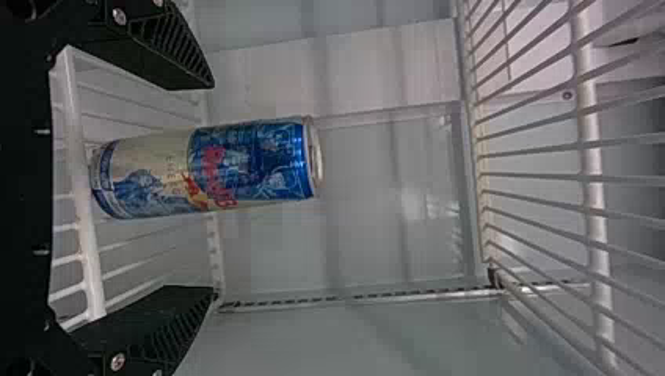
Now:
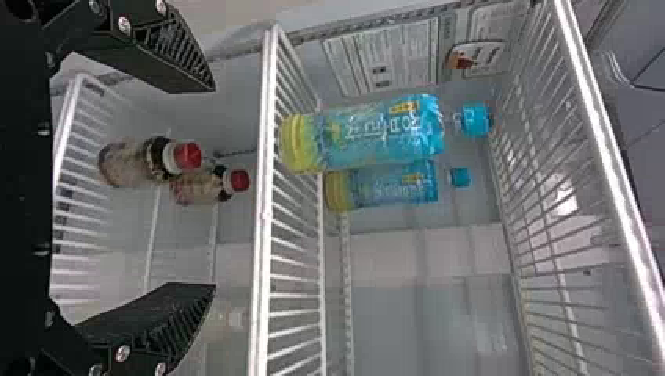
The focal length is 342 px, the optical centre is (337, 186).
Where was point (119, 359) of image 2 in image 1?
on the gripper
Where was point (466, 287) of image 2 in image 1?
[391, 126]
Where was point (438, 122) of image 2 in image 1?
out of view
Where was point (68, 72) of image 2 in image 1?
out of view
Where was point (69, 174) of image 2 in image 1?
out of view
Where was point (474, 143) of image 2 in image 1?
out of view
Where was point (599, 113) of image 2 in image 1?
out of view
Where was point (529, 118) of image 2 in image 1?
out of view
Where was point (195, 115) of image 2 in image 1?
out of view
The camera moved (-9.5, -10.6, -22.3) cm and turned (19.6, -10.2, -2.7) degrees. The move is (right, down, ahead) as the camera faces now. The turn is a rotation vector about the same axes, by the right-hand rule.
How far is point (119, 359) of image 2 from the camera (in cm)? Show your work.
Same point in image 1: it moves with the camera, so can't triangulate
Estimated depth ~ 10.4 cm
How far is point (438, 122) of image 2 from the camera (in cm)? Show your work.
Same point in image 1: out of view, so can't triangulate
Estimated depth ~ 31.9 cm
